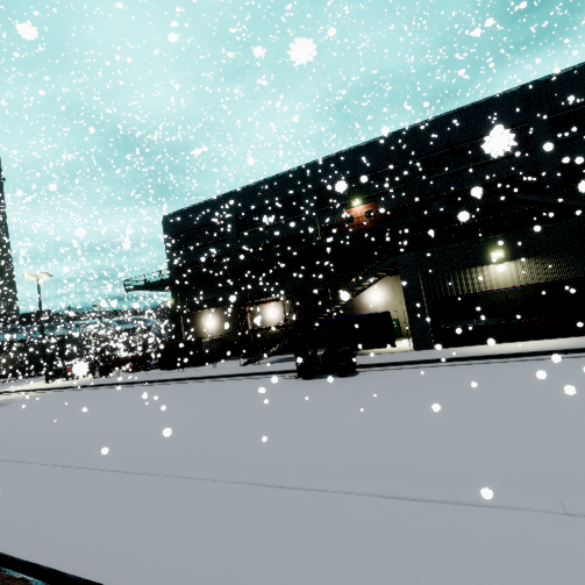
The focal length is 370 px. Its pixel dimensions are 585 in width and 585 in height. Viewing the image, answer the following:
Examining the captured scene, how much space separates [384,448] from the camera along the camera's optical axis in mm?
7775

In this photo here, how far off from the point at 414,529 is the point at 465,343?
1577 cm

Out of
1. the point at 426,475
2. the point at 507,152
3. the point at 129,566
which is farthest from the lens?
the point at 507,152

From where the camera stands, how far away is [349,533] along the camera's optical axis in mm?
4587

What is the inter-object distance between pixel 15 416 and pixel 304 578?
67.7 ft

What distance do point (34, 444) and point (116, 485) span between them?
24.7 ft

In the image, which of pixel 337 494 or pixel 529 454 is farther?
pixel 529 454

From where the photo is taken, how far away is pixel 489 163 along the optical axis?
25075 millimetres

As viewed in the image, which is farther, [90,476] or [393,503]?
[90,476]

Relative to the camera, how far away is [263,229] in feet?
108

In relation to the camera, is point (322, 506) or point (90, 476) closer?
point (322, 506)

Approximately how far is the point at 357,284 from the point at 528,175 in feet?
44.8

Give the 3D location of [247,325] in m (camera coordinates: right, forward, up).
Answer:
(-4.17, 33.46, -2.89)

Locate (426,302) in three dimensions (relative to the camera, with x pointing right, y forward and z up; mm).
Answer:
(6769, 19375, -505)

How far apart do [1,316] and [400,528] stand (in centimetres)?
7383

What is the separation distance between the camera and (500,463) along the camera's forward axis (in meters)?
6.44

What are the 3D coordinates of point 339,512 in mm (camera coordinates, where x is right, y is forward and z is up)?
(599, 5062, -2901)

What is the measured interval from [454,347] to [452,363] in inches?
147

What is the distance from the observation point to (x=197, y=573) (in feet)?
13.7

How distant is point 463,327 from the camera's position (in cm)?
1864

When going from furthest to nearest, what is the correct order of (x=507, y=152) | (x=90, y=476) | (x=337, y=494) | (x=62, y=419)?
(x=507, y=152) > (x=62, y=419) > (x=90, y=476) > (x=337, y=494)

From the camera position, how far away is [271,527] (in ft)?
16.1

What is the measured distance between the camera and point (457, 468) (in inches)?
255
